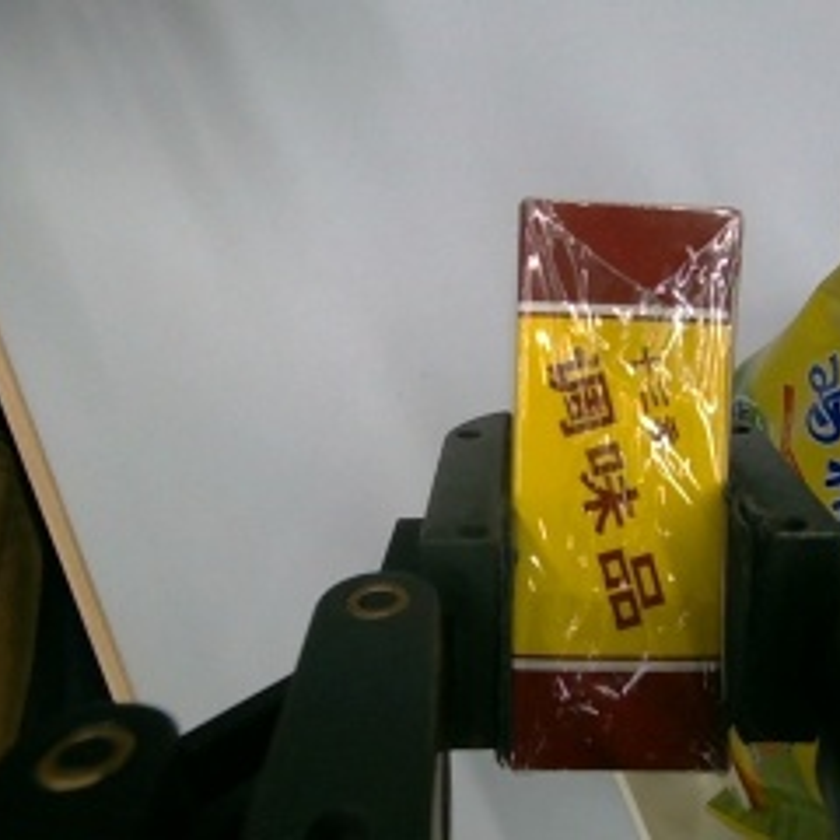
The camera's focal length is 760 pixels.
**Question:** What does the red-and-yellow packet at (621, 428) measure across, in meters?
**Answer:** 0.023 meters

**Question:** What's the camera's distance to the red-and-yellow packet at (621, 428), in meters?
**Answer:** 0.085 meters

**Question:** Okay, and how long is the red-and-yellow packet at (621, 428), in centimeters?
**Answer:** 6.2 centimeters

